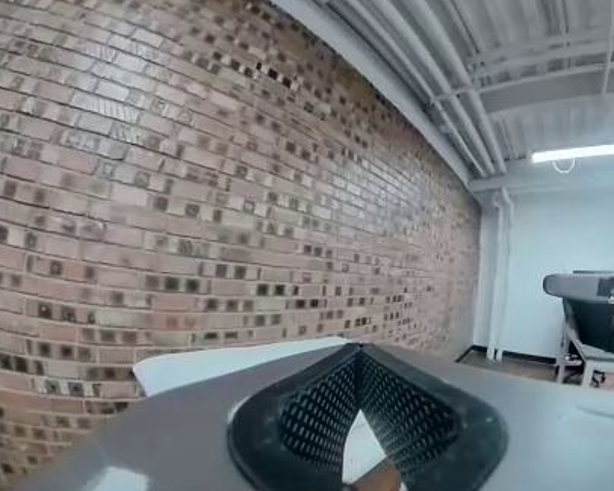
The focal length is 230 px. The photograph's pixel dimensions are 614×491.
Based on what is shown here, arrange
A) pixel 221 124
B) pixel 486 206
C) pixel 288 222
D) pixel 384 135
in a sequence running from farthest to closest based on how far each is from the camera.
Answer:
pixel 486 206, pixel 384 135, pixel 288 222, pixel 221 124

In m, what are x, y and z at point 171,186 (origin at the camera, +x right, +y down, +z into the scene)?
(-0.439, -0.183, 0.695)

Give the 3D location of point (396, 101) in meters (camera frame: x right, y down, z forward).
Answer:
(0.622, -1.067, 1.406)

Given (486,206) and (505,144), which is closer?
(505,144)

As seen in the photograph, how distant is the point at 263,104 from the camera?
33.67 inches

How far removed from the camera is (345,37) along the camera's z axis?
42.80 inches

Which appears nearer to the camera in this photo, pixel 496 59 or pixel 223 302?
pixel 223 302

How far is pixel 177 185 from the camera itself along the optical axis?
705 millimetres

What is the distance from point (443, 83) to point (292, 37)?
1.05 m

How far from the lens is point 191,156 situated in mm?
720

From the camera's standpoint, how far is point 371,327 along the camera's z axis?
1279 millimetres

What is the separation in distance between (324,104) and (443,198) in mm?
1545

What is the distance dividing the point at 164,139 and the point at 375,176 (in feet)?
3.52

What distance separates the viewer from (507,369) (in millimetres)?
1902

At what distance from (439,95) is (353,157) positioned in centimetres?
94.7

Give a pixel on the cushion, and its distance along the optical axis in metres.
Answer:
[224,364], 0.459 metres

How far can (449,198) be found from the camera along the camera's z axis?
2014mm

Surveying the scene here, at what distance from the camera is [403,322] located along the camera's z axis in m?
1.49
